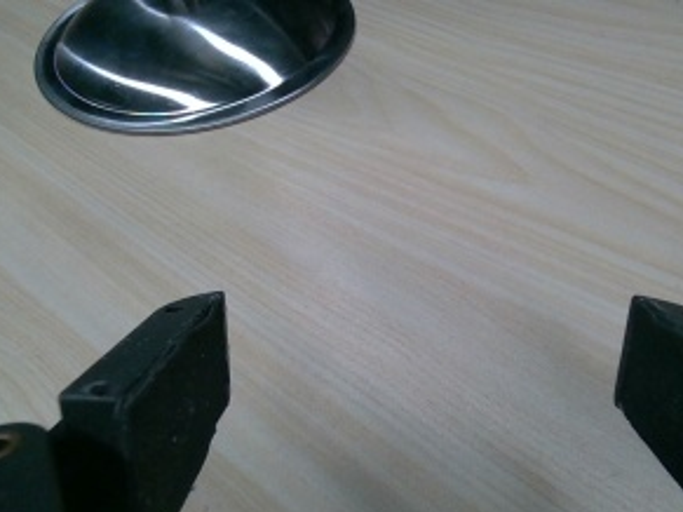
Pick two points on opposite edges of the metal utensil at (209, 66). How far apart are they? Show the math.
Actual span ≈ 13.5 cm
Edge pixels: (36, 66), (334, 66)
Apparent span = 334 − 36 = 298 px
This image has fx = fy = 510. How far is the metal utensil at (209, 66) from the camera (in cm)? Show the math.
Depth = focal length × actual span ÷ apparent span = 510 × 13.5 ÷ 298 = 23.1 cm
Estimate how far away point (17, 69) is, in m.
0.23
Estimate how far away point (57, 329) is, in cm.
15.4
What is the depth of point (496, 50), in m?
0.23
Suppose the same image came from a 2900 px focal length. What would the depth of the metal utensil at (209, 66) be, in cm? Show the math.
Depth = focal length × actual span ÷ apparent span = 2900 × 13.5 ÷ 298 = 131.4 cm
